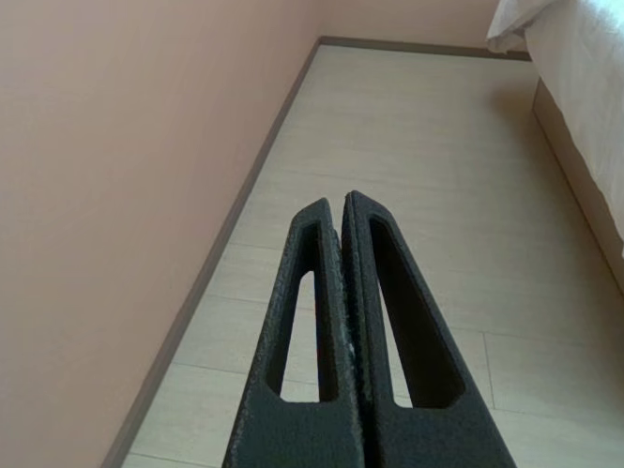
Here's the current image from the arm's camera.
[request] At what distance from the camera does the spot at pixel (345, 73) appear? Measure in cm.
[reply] It's about 251.8 centimeters away.
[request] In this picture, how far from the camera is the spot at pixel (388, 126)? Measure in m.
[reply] It's about 2.049 meters away.
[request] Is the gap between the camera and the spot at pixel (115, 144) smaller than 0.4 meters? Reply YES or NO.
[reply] NO
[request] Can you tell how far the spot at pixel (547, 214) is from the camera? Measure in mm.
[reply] Depth: 1594 millimeters.
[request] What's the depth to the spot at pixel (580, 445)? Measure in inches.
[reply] Somewhere near 38.0 inches.
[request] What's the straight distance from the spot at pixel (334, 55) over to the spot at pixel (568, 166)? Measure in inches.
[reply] My estimate is 51.0 inches.
